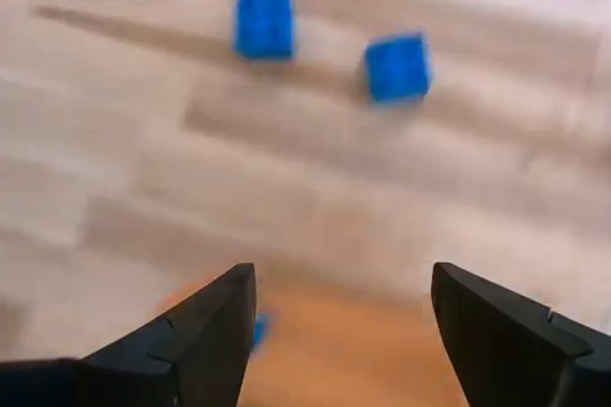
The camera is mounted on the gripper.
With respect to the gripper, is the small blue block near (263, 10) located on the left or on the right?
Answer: Left.
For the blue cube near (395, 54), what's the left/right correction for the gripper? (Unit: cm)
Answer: Right 3.7 cm.
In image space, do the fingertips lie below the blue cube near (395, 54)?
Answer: Yes.
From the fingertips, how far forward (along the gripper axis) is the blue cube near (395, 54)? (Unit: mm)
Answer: 149 mm.
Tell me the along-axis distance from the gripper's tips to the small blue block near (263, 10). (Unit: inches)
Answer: 6.3 in.
